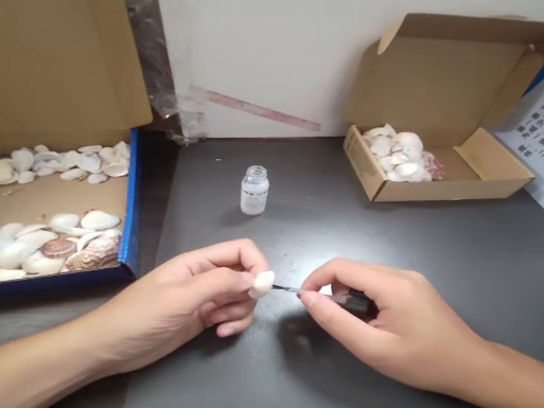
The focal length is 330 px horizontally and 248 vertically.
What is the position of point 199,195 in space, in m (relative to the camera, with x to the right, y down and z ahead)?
(-0.074, -0.012, 0.343)

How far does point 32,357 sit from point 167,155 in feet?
0.893

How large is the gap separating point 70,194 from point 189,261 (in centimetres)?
19.4

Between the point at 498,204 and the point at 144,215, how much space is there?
384 millimetres

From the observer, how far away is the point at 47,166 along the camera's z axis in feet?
1.131

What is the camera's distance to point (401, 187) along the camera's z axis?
1.173ft

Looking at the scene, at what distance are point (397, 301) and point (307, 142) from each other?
309 mm

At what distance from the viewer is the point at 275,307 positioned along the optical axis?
25.8 cm

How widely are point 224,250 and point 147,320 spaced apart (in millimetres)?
67

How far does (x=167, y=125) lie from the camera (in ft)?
1.308

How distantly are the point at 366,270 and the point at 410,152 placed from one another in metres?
0.179

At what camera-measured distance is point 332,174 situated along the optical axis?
38.8cm

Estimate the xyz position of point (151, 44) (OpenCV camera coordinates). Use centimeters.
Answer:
(-10.6, -18.6, 29.4)

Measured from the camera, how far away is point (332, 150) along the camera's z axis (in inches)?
16.87

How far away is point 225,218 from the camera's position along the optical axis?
32.6cm

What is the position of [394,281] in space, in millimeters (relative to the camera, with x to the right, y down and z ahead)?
(72, 61, 195)

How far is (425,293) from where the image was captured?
0.643 feet

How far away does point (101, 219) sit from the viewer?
0.991ft
